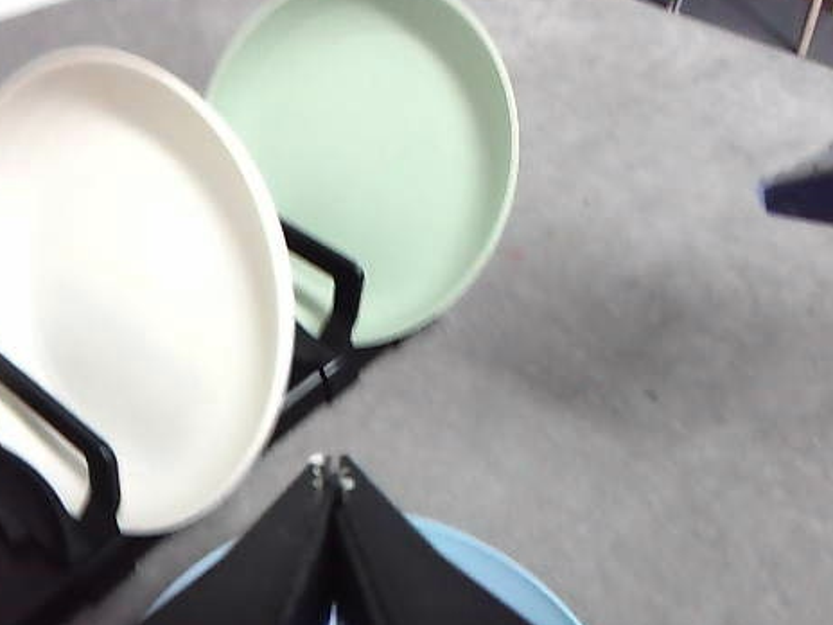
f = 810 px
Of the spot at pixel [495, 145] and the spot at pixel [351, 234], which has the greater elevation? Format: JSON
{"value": "spot at pixel [495, 145]"}
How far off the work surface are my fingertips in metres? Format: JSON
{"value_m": 0.226}
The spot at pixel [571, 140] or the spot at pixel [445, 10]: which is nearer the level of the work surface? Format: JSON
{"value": "spot at pixel [571, 140]"}
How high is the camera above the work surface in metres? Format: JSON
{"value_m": 0.337}
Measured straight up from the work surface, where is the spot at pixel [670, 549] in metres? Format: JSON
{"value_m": 0.000}
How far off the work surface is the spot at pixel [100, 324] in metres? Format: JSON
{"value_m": 0.075}
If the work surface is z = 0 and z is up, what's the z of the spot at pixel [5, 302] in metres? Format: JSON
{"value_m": 0.067}
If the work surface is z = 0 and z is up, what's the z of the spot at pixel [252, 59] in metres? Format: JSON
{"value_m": 0.121}
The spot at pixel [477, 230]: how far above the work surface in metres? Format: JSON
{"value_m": 0.088}
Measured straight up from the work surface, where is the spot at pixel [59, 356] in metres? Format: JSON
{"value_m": 0.057}
